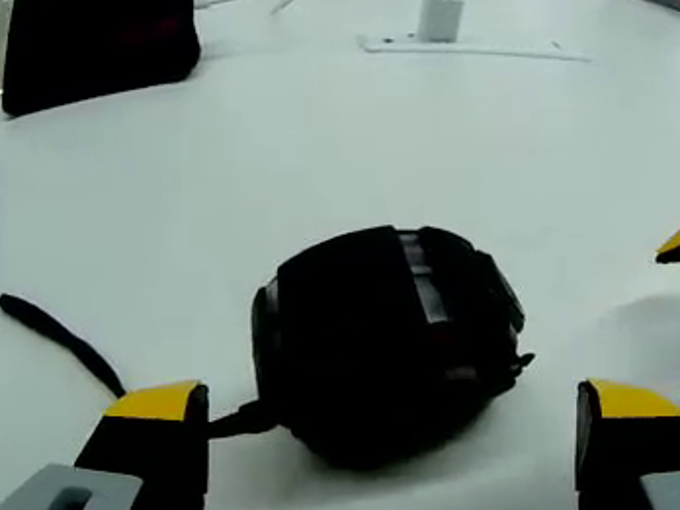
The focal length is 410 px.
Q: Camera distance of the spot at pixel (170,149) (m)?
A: 0.300
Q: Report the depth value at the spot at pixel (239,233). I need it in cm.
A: 24.5
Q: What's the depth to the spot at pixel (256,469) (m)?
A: 0.160
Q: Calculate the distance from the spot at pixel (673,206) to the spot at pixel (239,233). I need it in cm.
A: 32.8
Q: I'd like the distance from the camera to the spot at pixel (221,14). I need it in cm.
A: 50.9
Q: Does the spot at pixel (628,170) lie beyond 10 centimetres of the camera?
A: Yes.
